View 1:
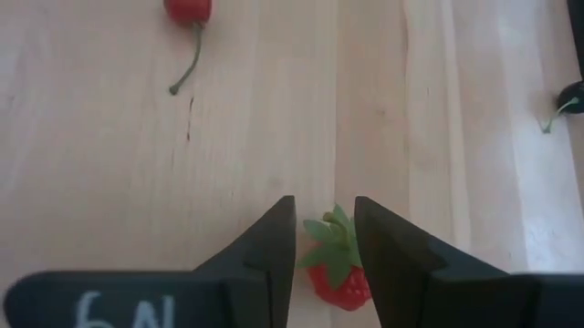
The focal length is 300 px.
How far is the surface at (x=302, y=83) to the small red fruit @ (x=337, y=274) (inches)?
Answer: Roughly 3.8 inches
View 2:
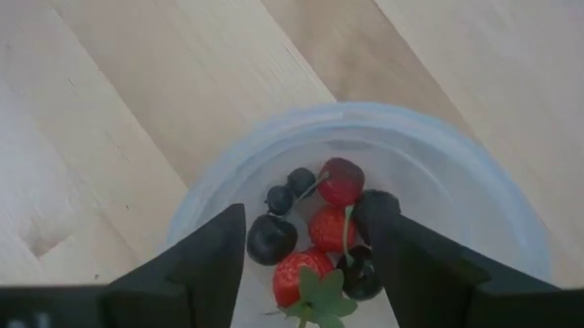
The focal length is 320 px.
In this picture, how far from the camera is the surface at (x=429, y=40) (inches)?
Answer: Roughly 6.6 inches
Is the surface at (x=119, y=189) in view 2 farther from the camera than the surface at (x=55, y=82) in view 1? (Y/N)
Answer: Y
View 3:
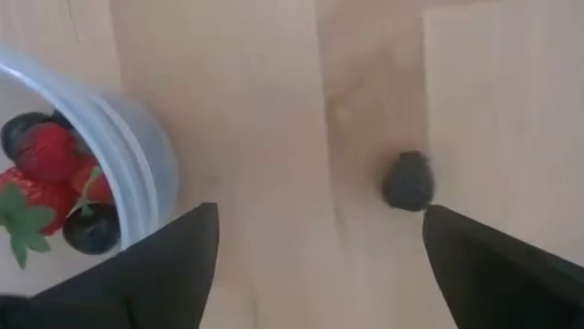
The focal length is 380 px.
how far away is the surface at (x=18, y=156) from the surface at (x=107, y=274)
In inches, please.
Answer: Roughly 4.4 inches
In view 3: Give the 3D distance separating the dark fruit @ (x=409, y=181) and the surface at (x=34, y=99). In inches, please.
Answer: Roughly 7.1 inches
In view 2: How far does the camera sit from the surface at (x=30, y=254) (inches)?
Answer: Roughly 6.9 inches
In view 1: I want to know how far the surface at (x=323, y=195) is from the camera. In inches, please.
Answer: Roughly 5.9 inches
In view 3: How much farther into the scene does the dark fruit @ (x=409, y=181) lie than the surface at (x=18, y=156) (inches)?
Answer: Roughly 1.2 inches
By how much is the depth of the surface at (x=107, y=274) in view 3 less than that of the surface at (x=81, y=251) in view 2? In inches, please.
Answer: 4.2 inches
